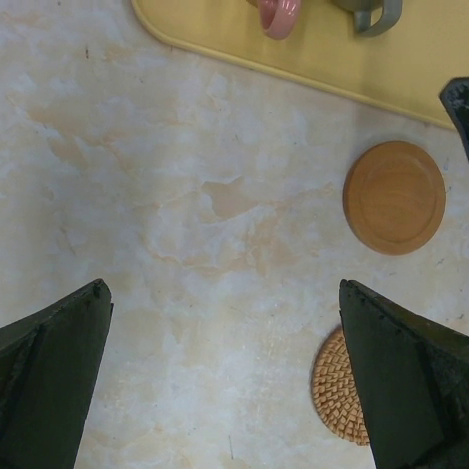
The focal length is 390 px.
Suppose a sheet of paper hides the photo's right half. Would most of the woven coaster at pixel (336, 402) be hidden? Yes.
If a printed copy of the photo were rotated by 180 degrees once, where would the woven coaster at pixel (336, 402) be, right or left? Left.
